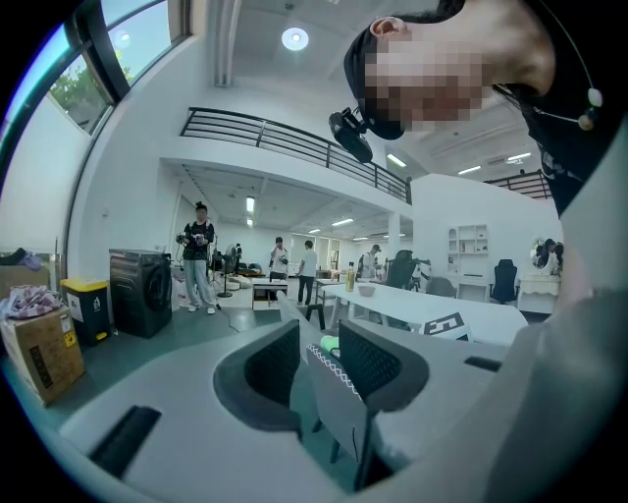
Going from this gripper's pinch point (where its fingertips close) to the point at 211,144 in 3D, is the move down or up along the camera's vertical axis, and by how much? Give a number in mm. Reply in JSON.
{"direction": "up", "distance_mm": 1772}

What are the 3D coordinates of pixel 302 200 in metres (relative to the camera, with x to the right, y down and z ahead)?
(-0.363, -1.337, 3.927)

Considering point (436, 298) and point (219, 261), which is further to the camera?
point (219, 261)

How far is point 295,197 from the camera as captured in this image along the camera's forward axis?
3744 millimetres

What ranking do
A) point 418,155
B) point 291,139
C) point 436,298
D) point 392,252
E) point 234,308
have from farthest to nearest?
point 418,155
point 392,252
point 291,139
point 234,308
point 436,298

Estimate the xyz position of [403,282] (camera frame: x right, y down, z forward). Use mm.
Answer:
(1253, 467, 1918)

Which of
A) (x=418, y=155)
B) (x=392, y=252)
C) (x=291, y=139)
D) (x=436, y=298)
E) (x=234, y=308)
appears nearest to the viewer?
(x=436, y=298)

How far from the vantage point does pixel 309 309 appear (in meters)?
0.93

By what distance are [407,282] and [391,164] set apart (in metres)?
4.67

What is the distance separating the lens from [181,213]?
2868 millimetres

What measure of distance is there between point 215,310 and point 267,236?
4560 mm

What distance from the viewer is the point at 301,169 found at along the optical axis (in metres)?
2.48

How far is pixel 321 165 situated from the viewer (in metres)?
2.66

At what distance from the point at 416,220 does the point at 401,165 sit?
255.4cm

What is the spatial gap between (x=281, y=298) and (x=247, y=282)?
425.5cm

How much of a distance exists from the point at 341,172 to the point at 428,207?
2.56 metres

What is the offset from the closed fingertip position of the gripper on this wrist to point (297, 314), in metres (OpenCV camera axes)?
(-0.080, 0.204, 0.446)

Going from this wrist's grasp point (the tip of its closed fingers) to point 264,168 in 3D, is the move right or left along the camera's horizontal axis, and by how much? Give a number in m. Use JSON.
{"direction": "left", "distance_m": 0.865}

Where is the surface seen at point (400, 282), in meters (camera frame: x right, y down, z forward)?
(1.206, 0.465, 1.921)

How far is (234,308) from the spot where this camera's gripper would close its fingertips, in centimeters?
266.3

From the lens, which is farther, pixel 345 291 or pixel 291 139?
pixel 291 139

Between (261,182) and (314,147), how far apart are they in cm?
137.3

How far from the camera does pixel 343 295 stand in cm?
86.9

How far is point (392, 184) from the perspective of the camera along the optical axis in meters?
3.74

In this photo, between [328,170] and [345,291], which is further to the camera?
[328,170]

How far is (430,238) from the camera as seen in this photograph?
330.0cm

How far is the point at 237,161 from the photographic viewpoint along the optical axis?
2.03 metres
